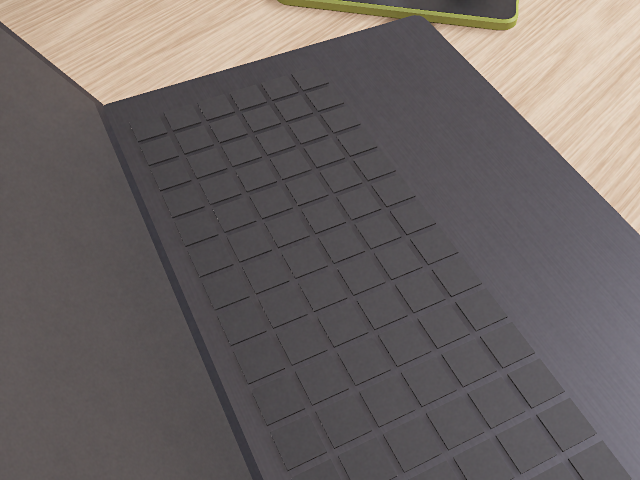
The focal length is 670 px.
Q: Which is at a greater distance from the camera, the spot at pixel (60, 2) or the laptop located at (307, 277)?
A: spot at pixel (60, 2)
Q: Which is at a greater distance from the camera, the spot at pixel (420, 11) or the spot at pixel (256, 227)?
A: spot at pixel (420, 11)
Q: Which is at a greater distance from the camera, the spot at pixel (276, 334) or the spot at pixel (387, 187)?
A: spot at pixel (387, 187)
Q: What's the camera's distance to the spot at pixel (526, 194) in cm? Just the number.
A: 32.8
Q: How much distance separates the camera from the spot at pixel (311, 305) in cm? Just the number.
A: 28.7
